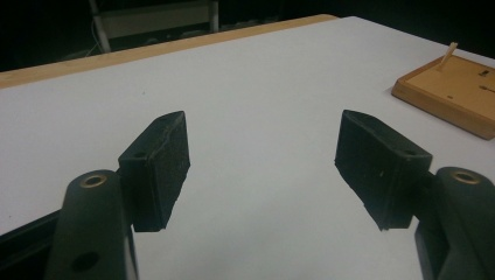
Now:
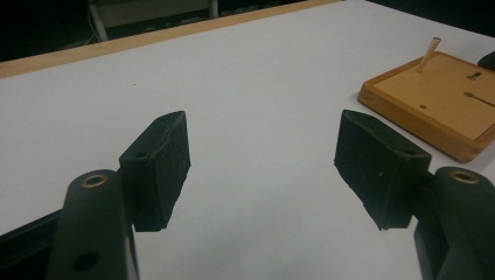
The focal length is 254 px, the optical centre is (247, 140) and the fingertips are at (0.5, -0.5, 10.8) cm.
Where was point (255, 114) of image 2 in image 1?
[259, 119]
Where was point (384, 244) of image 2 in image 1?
[382, 243]
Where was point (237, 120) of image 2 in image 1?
[241, 124]
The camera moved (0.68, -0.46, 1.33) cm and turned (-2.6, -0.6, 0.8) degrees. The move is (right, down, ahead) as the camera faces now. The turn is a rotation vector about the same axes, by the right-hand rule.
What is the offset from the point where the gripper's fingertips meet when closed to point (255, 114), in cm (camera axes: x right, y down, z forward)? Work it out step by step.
Same point in image 1: (259, 119)
Lens distortion: small
With the camera's turn undone = (259, 119) rotated by (2.6, 0.6, -0.8) degrees = (261, 107)
Shift in y = 107 − 114 = -7 px, too small to triangulate
Depth by eye ≈ 27.6 cm
Right of the camera = (x − centre x) × depth / focal length = (255 − 247) × 27.6 / 254 = 0.9 cm
Down from the camera = (y − centre y) × depth / focal length = (114 − 140) × 27.6 / 254 = -2.8 cm
From the fingertips = (right, down, depth) − fingertips = (0.9, -2.8, 27.6) − (0.5, -0.5, 10.8) = (0.4, -2.3, 16.8) cm
If I closed now, would that point be between the fingertips? no
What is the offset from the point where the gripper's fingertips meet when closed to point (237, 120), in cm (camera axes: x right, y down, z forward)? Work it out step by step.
Same point in image 1: (241, 124)
Lens distortion: small
With the camera's turn undone = (241, 124) rotated by (2.6, 0.6, -0.8) degrees = (243, 112)
Shift in y = 112 − 120 = -8 px, too small to triangulate
Depth by eye ≈ 26.7 cm
Right of the camera = (x − centre x) × depth / focal length = (237 − 247) × 26.7 / 254 = -1.1 cm
Down from the camera = (y − centre y) × depth / focal length = (120 − 140) × 26.7 / 254 = -2.1 cm
From the fingertips = (right, down, depth) − fingertips = (-1.1, -2.1, 26.7) − (0.5, -0.5, 10.8) = (-1.6, -1.6, 15.9) cm
If I closed now, would that point be between the fingertips? no
